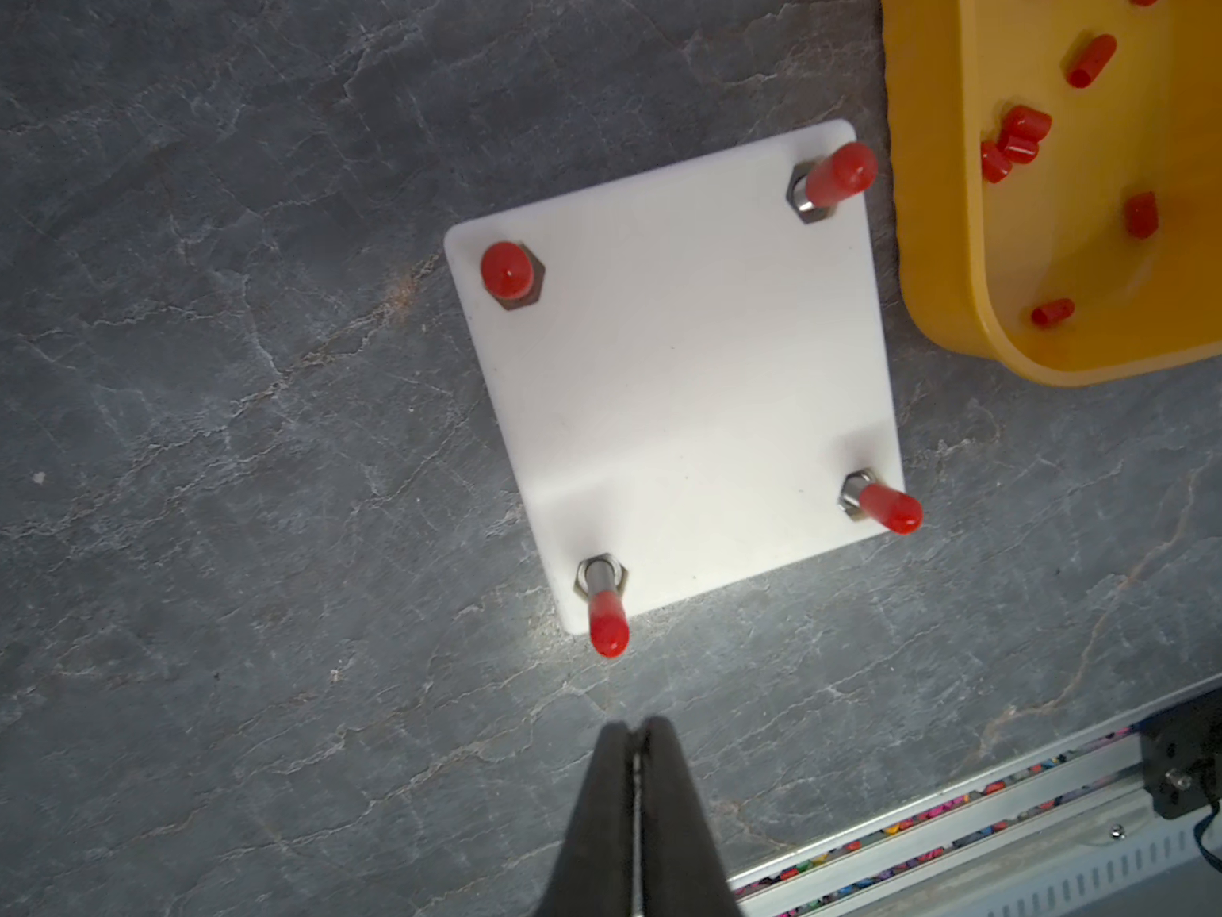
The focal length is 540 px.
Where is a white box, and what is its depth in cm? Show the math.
Position in the image: (683, 376)
Endpoints: (645, 173), (757, 575)
Size in the image = √((757 − 645)² + (575 − 173)²) = 417 px
Physical size ≈ 10.6 cm
Distance from the camera = focal length × physical size ÷ size in the image = 540 × 10.6 ÷ 417 = 13.7 cm
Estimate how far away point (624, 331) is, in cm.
13.7
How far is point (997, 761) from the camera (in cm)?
32.5
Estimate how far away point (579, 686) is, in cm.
27.7
